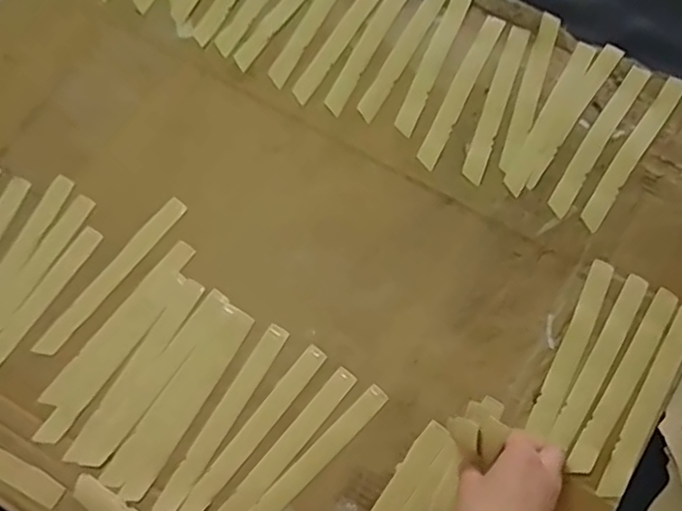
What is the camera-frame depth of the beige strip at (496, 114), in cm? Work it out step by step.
Edge pixels: (520, 27), (469, 181)
True size across the line of sight ≈ 15.2 cm
Apparent size = sqrt((520 - 469)^2 + (181 - 27)^2) = 162 px
Focal length ≈ 630 px
Distance from the camera = focal length * true size / apparent size = 630 * 15.2 / 162 = 59.1 cm
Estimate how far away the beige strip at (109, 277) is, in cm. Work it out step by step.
Edge pixels: (180, 201), (39, 353)
True size across the line of sight ≈ 18.4 cm
Apparent size = sqrt((180 - 39)^2 + (353 - 201)^2) = 207 px
Distance from the camera = focal length * true size / apparent size = 630 * 18.4 / 207 = 56.0 cm
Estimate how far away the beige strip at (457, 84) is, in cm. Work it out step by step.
Edge pixels: (496, 17), (423, 164)
True size across the line of sight ≈ 15.6 cm
Apparent size = sqrt((496 - 423)^2 + (164 - 17)^2) = 164 px
Distance from the camera = focal length * true size / apparent size = 630 * 15.6 / 164 = 59.9 cm
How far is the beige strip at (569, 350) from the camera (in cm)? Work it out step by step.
Edge pixels: (607, 263), (535, 436)
True size across the line of sight ≈ 15.9 cm
Apparent size = sqrt((607 - 535)^2 + (436 - 263)^2) = 187 px
Distance from the camera = focal length * true size / apparent size = 630 * 15.9 / 187 = 53.6 cm
